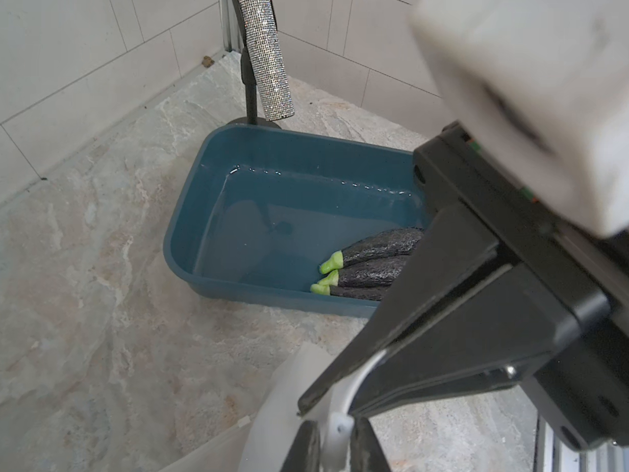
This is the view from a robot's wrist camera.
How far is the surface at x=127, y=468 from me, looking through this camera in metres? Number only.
0.324
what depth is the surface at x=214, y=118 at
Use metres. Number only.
0.602
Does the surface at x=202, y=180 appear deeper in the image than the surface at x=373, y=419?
yes
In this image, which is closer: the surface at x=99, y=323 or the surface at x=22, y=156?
surface at x=99, y=323
